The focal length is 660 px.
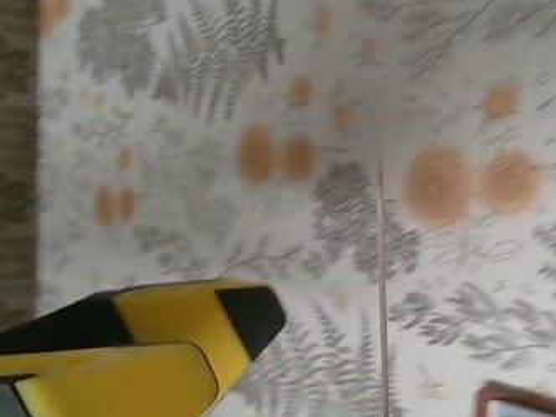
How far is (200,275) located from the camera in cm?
48.7

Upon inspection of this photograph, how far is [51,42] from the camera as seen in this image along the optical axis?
2.230ft

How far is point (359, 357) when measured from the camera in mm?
364

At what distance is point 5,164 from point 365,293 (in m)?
0.52

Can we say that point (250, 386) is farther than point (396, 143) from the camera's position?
Yes

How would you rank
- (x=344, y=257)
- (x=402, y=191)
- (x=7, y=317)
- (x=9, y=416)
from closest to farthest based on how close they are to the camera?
(x=9, y=416) → (x=402, y=191) → (x=344, y=257) → (x=7, y=317)

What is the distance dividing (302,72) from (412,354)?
7.03 inches

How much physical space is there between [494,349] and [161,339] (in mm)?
154

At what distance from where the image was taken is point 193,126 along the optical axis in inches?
19.27

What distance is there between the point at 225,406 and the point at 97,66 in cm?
32.0

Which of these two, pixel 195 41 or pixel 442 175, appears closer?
pixel 442 175

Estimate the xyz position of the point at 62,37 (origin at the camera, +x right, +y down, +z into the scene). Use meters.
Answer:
(-0.199, -0.160, 0.659)

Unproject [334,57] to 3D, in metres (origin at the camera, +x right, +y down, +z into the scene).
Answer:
(0.033, -0.086, 0.377)

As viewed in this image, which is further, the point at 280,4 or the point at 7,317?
the point at 7,317

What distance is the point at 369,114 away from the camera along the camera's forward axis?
35.7 centimetres

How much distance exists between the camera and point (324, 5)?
383 millimetres

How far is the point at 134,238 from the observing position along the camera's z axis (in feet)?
1.83

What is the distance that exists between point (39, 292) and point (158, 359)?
603 millimetres

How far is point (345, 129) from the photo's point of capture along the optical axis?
37.1 cm

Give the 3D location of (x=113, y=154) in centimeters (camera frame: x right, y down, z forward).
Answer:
(-13.8, -4.5, 58.6)

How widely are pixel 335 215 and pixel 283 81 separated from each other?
0.09 metres

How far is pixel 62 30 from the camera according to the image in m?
0.66

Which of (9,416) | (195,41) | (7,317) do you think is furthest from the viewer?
(7,317)
